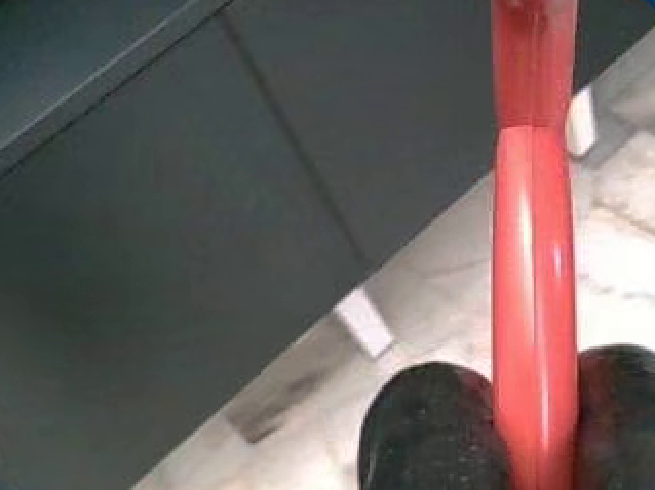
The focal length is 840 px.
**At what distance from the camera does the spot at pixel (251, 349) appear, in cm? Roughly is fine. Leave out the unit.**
84

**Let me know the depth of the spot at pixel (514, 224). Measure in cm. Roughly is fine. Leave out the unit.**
9

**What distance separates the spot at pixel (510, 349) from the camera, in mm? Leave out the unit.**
86

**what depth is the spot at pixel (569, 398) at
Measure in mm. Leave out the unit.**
83

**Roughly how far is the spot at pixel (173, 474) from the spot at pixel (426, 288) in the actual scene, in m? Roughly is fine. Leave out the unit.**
0.39

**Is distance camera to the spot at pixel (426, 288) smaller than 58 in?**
Yes.

